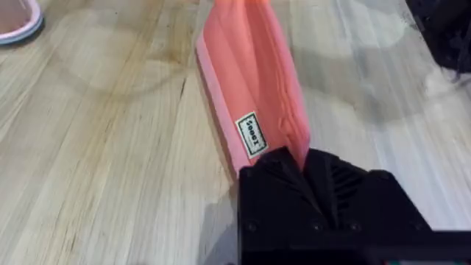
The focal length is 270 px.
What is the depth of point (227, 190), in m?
0.245
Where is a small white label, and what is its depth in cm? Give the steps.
Pixel: (254, 140)
Opposite edges: (242, 138), (260, 131)
Size in the image = sqrt((260 - 242)^2 + (138 - 131)^2) = 19 px
True size: about 1.6 cm
Distance = focal length * true size / size in the image = 270 * 1.6 / 19 = 22.7 cm
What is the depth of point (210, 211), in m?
0.232
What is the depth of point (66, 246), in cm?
19.7
